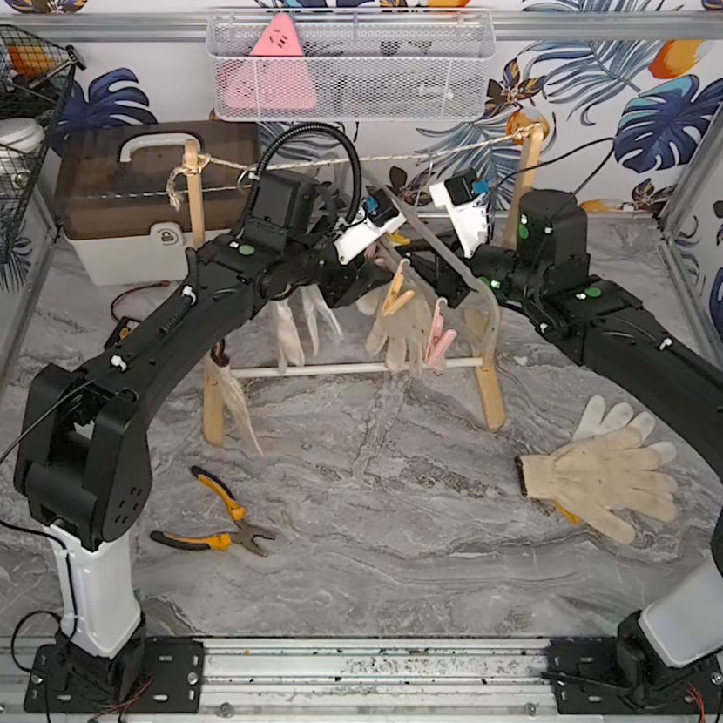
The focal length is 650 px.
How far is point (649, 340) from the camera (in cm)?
57.6
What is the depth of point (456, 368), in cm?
102.9
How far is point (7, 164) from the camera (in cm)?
83.3
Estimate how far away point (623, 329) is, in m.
0.593
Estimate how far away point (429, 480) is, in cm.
91.6
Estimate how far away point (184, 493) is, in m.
0.904
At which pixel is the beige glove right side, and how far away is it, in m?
(602, 477), 0.904 m
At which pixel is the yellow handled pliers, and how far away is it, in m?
(243, 532), 0.858 m
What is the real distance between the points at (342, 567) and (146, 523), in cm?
27.1
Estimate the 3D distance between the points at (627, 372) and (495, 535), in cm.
38.8
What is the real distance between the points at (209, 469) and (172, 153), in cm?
49.3
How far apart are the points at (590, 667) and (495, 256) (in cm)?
49.8
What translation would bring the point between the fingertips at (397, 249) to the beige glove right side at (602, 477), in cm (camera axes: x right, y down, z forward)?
29.5, 31.1, 9.6
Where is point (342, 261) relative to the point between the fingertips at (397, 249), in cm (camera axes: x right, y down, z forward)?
-6.9, 1.7, -4.5
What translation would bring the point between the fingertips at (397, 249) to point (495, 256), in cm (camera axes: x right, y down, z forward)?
9.9, 1.3, -8.7
